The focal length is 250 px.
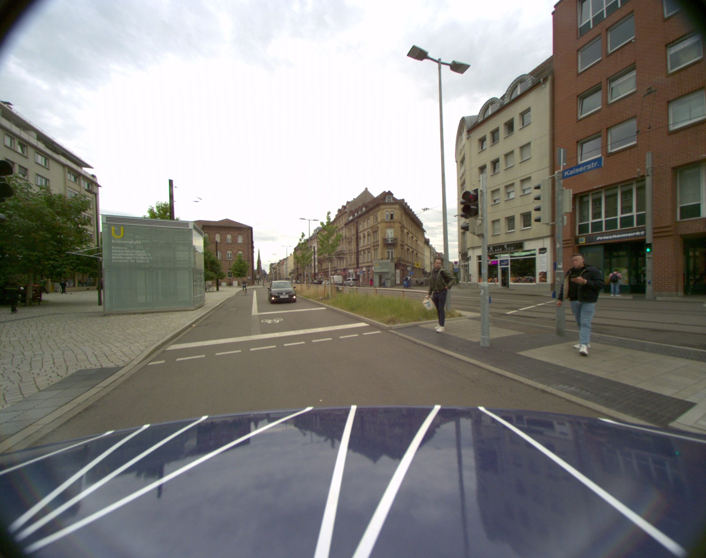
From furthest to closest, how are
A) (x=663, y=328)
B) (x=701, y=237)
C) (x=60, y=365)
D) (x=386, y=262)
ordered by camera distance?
(x=386, y=262)
(x=701, y=237)
(x=663, y=328)
(x=60, y=365)

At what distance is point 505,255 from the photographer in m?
24.0

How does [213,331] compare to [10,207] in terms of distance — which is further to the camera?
[10,207]

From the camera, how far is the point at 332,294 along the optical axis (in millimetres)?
17404

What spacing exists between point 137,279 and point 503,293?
2410 centimetres

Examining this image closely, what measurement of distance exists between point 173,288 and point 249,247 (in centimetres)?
6309

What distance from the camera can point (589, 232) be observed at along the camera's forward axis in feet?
59.1

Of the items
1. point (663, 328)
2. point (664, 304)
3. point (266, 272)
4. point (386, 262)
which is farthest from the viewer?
point (266, 272)

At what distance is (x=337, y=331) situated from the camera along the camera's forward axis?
25.1ft

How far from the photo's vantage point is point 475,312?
10.8 metres

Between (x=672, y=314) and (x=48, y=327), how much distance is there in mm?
23473

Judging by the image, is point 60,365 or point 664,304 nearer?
point 60,365

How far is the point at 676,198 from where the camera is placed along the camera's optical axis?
557 inches

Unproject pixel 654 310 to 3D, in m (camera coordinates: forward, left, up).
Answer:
(10.41, -12.60, -1.20)

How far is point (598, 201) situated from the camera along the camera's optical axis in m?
20.0

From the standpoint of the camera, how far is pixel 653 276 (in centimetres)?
1475

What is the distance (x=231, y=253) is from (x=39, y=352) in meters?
75.0

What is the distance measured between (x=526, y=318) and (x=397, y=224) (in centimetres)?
3912

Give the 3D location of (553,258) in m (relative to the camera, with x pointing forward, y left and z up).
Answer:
(19.78, -15.90, 1.86)

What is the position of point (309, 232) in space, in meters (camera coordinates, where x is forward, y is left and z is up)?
(29.62, 5.36, 5.92)

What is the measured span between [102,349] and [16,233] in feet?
60.9

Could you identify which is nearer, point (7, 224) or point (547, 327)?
point (547, 327)

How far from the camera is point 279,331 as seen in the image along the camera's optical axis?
7.97m
